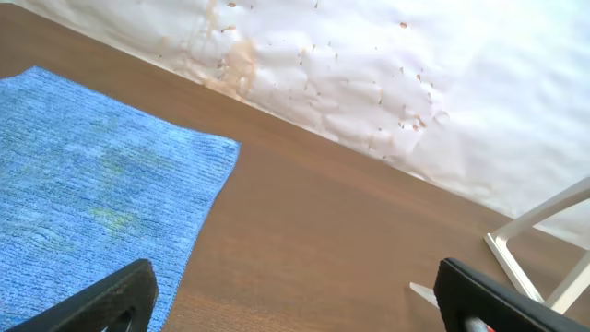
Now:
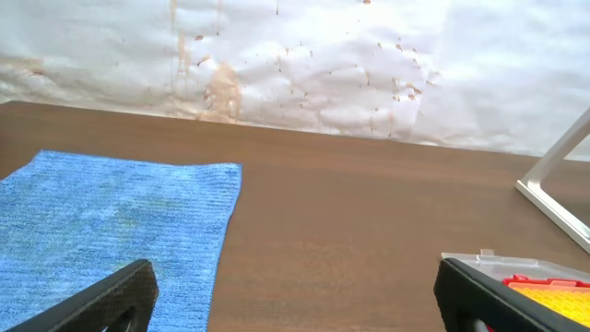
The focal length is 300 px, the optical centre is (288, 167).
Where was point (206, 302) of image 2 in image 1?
[179, 272]
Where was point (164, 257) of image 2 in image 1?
[145, 215]
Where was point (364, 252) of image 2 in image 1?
[339, 262]
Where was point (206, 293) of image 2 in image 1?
[181, 262]
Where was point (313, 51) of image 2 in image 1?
[339, 55]
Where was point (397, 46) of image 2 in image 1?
[418, 76]
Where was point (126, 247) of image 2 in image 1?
[107, 193]
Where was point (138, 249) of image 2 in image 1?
[119, 199]
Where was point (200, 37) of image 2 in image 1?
[233, 4]
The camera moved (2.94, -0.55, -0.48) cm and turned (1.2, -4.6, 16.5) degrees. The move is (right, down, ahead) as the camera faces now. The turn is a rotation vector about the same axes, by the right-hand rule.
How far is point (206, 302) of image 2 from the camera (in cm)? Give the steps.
Match in image 1: (179, 272)
Lens distortion: small
With the camera's turn undone = (179, 272) rotated by (-1.2, 4.6, -16.5) degrees = (239, 300)
Parallax in x = 239 - 206 = 33 px
Pixels from centre = 239 - 288 = -49 px
Depth = (focal length * move right - pixels from centre * move ahead) / parallax = (300 * 2.94 - (-49) * (-0.48)) / 33 = (882 - 23.52) / 33 = 858.48 / 33 = 26.0 cm
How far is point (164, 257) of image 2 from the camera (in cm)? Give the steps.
Match in image 1: (145, 215)
Lens distortion: small
With the camera's turn undone = (145, 215) rotated by (-1.2, 4.6, -16.5) degrees = (192, 254)
Parallax in x = 192 - 164 = 28 px
Pixels from centre = 192 - 288 = -96 px
Depth = (focal length * move right - pixels from centre * move ahead) / parallax = (300 * 2.94 - (-96) * (-0.48)) / 28 = (882 - 46.08) / 28 = 835.92 / 28 = 29.9 cm
